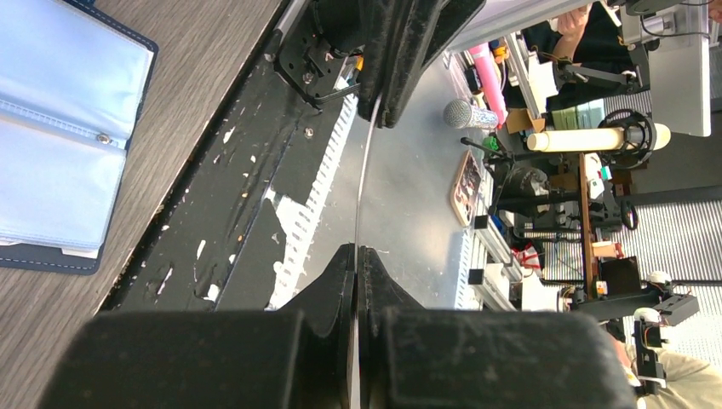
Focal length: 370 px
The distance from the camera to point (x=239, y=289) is 11.2 inches.
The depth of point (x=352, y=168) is 16.6 inches.
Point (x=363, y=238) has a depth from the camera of 16.7 inches.
